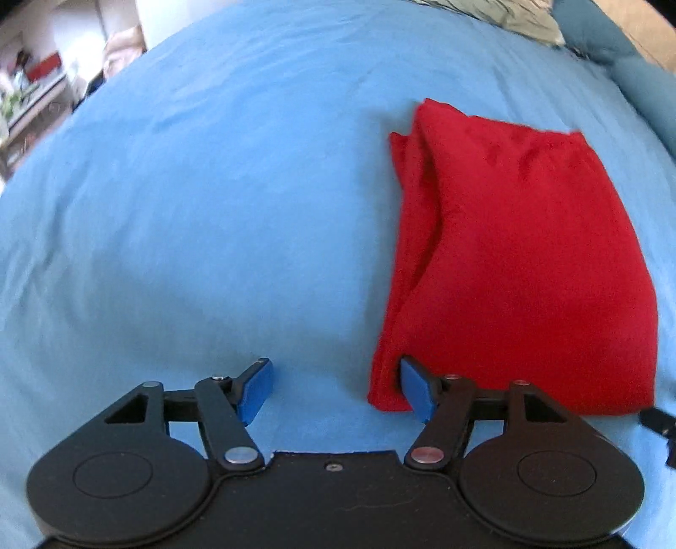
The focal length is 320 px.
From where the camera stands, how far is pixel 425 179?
0.581 ft

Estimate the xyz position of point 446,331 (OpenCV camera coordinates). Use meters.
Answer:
(0.051, 0.019, 0.139)

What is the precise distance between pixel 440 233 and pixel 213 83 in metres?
0.270

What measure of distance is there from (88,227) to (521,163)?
1.049 feet

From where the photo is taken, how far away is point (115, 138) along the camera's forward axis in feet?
0.665

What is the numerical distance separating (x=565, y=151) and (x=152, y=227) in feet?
1.136

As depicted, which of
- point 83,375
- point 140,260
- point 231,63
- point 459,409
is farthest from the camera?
point 231,63

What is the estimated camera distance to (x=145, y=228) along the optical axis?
6.46 inches

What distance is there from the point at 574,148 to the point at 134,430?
375 mm

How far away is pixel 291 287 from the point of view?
0.504 ft

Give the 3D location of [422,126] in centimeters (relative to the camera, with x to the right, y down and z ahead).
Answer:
(5.9, -11.5, 19.2)

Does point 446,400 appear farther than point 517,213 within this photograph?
No

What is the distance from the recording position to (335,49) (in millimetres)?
309

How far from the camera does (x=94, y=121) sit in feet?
0.702

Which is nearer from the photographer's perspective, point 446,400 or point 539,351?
point 446,400

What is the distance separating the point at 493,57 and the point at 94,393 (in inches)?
26.01

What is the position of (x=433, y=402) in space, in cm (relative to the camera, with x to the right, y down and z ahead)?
(3.0, 3.5, 9.0)

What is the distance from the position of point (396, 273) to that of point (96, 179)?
0.235 metres

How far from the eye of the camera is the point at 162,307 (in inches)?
5.64

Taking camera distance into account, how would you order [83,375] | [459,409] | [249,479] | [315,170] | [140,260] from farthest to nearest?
[315,170] → [140,260] → [83,375] → [459,409] → [249,479]

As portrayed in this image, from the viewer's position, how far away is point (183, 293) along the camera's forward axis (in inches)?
5.81

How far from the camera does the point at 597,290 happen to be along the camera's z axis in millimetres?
149

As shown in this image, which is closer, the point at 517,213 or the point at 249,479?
the point at 249,479
